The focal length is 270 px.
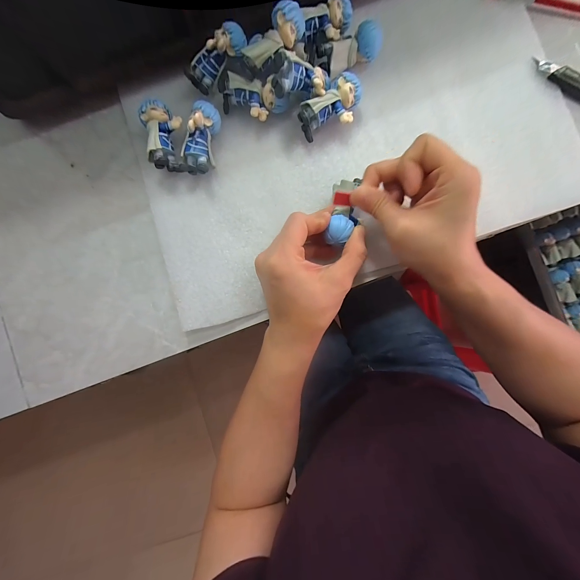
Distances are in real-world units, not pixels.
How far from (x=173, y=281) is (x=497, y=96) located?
0.352m

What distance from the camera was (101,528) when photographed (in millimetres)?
1411

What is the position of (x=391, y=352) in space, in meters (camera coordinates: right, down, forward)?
(0.163, 0.101, 0.428)

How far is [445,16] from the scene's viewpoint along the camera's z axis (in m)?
0.261

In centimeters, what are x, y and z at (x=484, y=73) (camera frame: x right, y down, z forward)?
(18.5, -20.6, 25.5)

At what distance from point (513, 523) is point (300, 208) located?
0.262m

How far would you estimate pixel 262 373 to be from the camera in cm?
23.4

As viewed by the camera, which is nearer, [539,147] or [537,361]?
[537,361]

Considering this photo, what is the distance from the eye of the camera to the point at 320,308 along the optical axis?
0.202m

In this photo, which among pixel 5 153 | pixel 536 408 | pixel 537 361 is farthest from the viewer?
pixel 5 153

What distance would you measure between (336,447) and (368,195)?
0.223 metres

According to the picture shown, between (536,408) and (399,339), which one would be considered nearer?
(536,408)

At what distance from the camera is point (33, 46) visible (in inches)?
8.19

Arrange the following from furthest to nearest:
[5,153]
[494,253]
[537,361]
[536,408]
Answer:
1. [494,253]
2. [5,153]
3. [536,408]
4. [537,361]

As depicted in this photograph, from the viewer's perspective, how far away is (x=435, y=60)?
259mm

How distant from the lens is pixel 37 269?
264 mm

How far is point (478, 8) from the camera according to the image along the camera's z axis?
25.8 cm

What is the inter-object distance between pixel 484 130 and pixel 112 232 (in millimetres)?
372

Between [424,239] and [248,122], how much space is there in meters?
0.201

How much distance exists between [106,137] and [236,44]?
0.155 meters

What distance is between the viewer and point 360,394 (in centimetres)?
34.6

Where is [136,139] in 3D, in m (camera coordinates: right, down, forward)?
(-0.154, -0.150, 0.267)

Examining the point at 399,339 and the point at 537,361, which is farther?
the point at 399,339
